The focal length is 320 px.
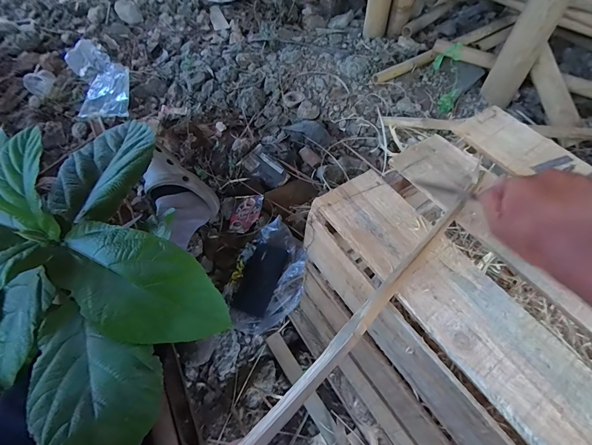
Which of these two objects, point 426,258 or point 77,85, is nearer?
point 426,258

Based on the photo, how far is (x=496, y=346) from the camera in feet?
1.010

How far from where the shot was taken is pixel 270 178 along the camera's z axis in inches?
35.07

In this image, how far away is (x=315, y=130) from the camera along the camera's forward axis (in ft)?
3.173

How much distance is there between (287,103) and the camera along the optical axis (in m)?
1.041

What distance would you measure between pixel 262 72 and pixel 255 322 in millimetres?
820

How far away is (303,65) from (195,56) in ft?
1.247

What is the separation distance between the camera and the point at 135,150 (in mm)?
463

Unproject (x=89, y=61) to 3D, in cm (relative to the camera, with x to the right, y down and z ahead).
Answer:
(-69.6, -54.2, 105.3)

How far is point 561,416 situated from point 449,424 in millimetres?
106

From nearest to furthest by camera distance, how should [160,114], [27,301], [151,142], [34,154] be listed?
[34,154], [27,301], [151,142], [160,114]

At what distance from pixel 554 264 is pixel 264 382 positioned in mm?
530

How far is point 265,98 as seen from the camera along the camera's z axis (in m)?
1.040

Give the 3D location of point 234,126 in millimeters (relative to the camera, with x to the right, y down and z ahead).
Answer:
(-192, -297, 990)

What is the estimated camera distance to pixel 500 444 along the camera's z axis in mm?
290

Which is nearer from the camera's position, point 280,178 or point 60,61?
point 280,178

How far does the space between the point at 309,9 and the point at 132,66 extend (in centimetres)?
70.2

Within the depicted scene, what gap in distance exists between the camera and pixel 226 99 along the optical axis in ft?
3.361

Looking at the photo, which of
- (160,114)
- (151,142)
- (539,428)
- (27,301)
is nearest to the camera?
(539,428)

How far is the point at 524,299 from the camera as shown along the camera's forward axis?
2.283 ft

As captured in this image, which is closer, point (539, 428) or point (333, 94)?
point (539, 428)

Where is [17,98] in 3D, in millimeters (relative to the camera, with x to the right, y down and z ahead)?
(-919, -407, 1025)

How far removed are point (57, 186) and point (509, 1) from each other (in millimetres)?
1364
